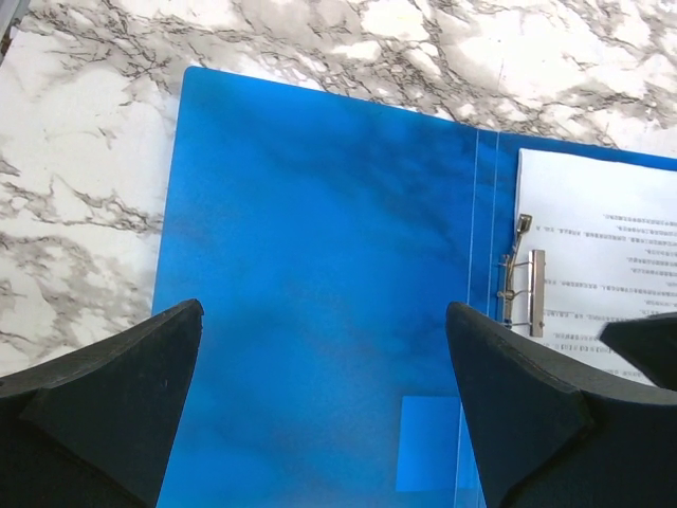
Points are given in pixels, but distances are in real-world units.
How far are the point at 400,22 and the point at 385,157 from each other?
0.12 meters

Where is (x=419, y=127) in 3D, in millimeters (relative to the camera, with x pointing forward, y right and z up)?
(344, 64, 109)

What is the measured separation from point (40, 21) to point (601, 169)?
18.48 inches

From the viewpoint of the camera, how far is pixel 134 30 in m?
0.32

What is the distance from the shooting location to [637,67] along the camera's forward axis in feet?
1.25

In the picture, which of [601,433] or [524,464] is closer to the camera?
[601,433]

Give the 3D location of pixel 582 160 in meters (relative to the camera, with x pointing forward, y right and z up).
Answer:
(0.360, 0.211, 0.086)

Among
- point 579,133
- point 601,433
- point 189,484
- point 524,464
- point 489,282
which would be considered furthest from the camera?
point 579,133

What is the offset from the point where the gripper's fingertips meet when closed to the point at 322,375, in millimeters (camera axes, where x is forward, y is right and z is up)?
(166, -8, -70)

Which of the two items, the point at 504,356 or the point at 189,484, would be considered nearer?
the point at 504,356

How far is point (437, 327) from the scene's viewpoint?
1.089ft

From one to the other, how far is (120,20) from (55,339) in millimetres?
245

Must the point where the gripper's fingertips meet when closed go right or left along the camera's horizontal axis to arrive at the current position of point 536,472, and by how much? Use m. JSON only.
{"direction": "right", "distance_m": 0.046}

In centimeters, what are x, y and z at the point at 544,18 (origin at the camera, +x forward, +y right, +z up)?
(37.1, 18.3, 21.7)

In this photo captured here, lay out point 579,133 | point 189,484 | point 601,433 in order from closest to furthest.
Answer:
point 601,433, point 189,484, point 579,133

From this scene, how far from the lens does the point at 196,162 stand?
315mm

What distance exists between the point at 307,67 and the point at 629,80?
0.30 meters

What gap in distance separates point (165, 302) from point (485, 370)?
0.839ft

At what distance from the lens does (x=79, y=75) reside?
30.9cm

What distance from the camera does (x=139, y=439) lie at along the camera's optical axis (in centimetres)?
10.3

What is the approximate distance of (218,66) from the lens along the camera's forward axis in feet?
1.06

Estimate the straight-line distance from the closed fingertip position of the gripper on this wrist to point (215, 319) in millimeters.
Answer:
183

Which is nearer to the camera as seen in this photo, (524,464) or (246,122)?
(524,464)

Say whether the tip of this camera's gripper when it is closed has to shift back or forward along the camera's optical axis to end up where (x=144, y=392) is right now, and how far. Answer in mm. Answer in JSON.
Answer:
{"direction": "back", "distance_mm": 44}

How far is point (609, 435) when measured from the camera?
6.0 cm

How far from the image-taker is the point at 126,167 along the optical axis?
0.31m

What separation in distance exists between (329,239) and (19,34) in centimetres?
27.7
